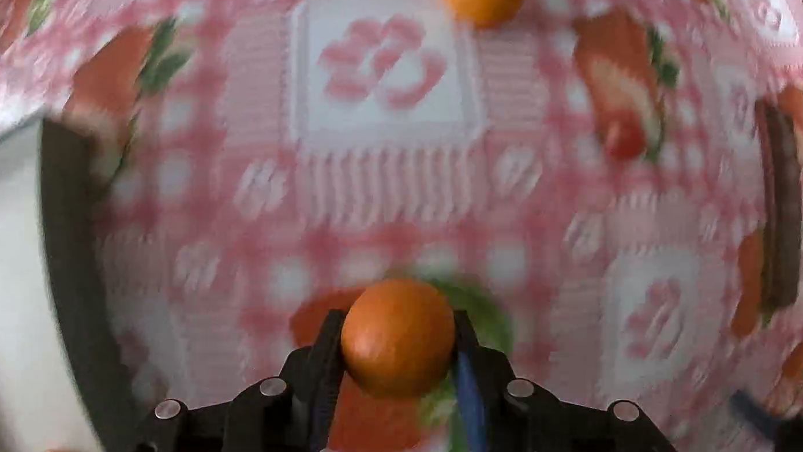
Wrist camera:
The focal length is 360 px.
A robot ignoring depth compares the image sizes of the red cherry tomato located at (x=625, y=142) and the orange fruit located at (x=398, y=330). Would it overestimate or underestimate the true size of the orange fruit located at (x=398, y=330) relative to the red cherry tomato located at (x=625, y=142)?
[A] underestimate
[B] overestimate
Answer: [B] overestimate
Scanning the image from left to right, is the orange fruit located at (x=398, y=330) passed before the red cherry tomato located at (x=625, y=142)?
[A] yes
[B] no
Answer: [A] yes
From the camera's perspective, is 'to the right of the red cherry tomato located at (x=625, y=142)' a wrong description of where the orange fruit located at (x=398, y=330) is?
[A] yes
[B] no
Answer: [A] yes
